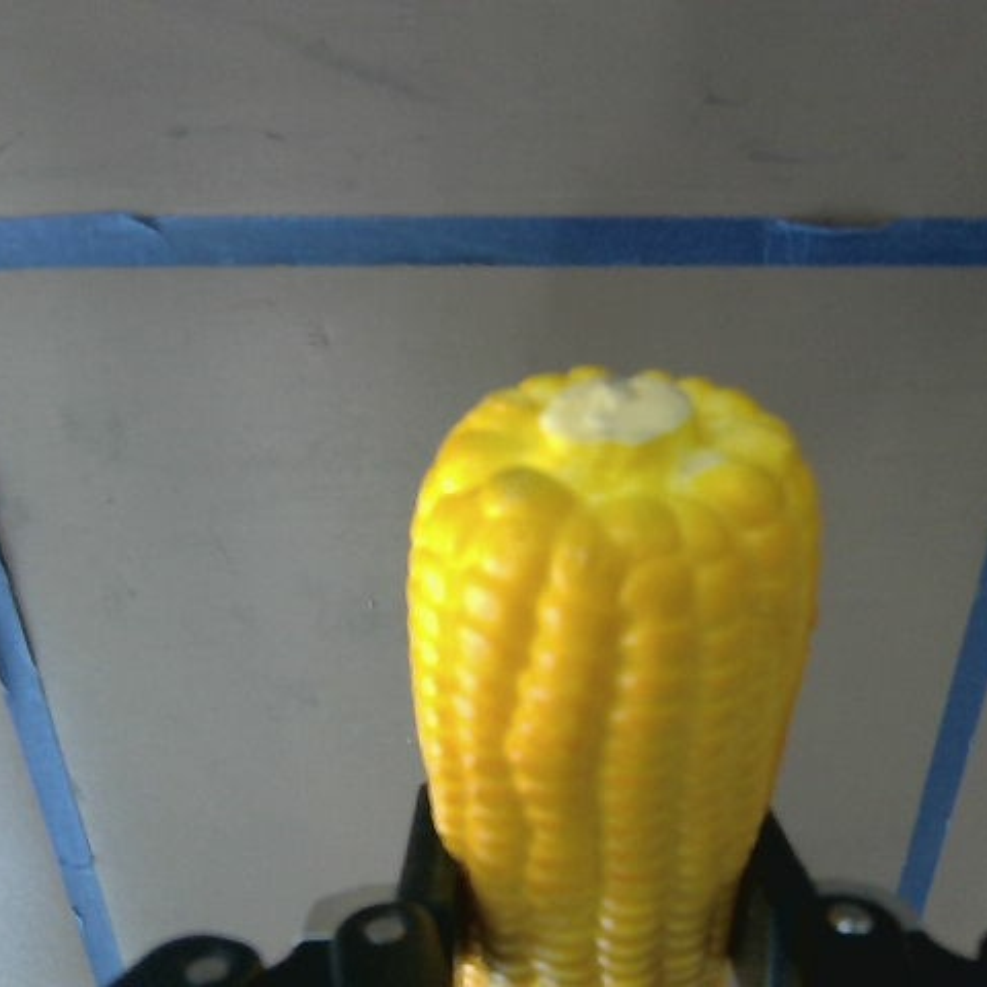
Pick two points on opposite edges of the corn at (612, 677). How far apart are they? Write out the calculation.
Real span ≈ 4.8 cm
Opposite edges: (412, 677), (798, 677)
Span in the image = 798 − 412 = 386 px
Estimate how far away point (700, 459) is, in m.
0.105
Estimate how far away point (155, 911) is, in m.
0.278
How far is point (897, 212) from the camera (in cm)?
18.7
